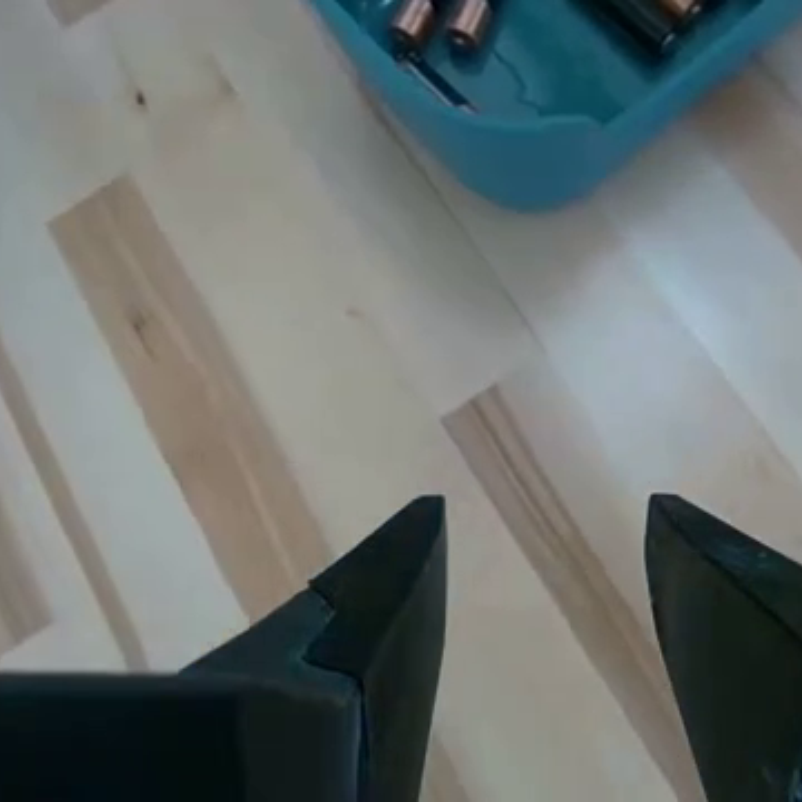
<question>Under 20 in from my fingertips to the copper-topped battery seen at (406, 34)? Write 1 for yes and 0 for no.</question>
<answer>1</answer>
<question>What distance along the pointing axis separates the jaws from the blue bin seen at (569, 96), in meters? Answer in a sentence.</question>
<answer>For the fingertips to be even with the blue bin seen at (569, 96), the arm must advance 0.187 m.</answer>
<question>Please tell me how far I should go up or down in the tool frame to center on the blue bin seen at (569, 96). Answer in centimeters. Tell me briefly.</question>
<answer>Move the gripper 7.0 cm up.</answer>
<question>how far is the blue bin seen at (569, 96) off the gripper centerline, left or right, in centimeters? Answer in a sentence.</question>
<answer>The arm's lateral step to align the jaws with the blue bin seen at (569, 96) is 2.4 cm right.</answer>
